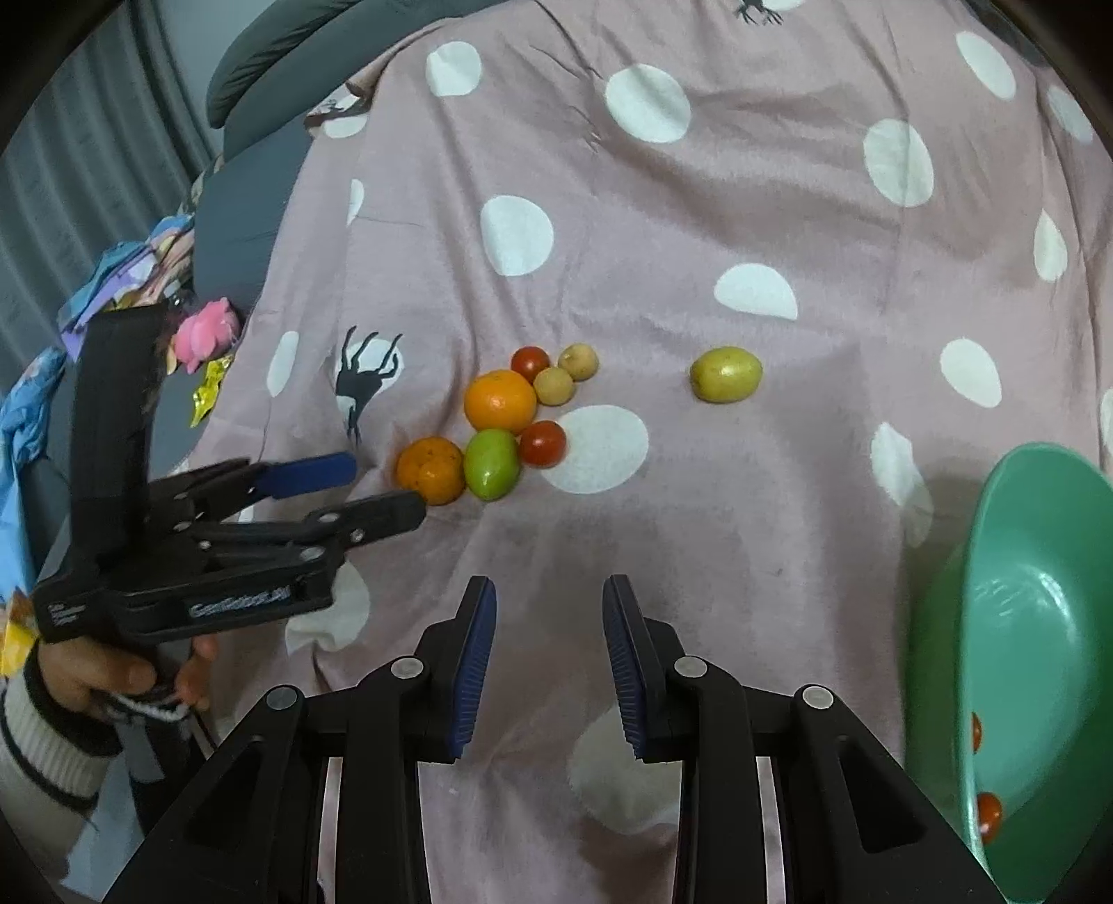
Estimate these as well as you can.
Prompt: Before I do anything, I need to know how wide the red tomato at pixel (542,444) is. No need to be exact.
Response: 3 cm

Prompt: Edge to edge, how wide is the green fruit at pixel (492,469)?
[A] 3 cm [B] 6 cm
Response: A

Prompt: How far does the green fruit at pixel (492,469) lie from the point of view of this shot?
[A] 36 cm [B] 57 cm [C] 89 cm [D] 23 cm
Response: D

